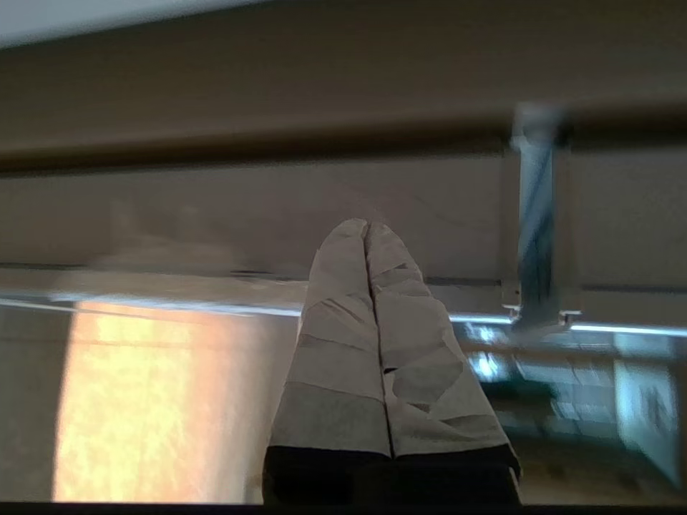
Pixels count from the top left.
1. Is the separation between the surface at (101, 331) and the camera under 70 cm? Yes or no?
No.
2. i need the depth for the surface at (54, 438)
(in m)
Maybe 1.321 m.
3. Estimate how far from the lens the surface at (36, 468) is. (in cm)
125.9 cm, roughly.
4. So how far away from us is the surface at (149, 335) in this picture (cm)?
Maybe 174.7 cm.
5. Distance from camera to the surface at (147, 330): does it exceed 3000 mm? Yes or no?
No.
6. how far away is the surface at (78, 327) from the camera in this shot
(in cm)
It's about 143.1 cm away.
